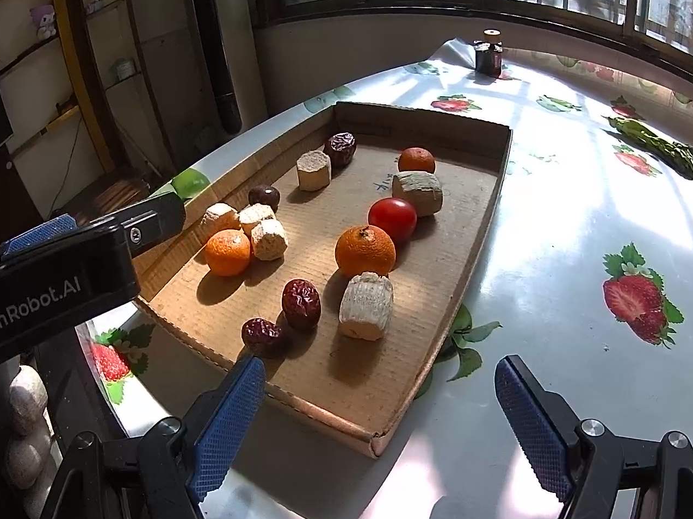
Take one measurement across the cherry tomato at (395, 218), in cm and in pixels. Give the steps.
True size ≈ 3.1 cm
Edge pixels: (375, 202), (413, 233)
Size in pixels = √((413 - 375)² + (233 - 202)²) = 49 px
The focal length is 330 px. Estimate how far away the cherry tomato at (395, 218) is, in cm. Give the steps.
Depth = focal length × true size / size in pixels = 330 × 3.1 / 49 = 20.9 cm
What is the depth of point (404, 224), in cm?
20.3
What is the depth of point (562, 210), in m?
0.243
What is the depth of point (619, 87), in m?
0.455
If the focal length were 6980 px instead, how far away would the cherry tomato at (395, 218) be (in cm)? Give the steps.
Depth = focal length × true size / size in pixels = 6980 × 3.1 / 49 = 441.6 cm
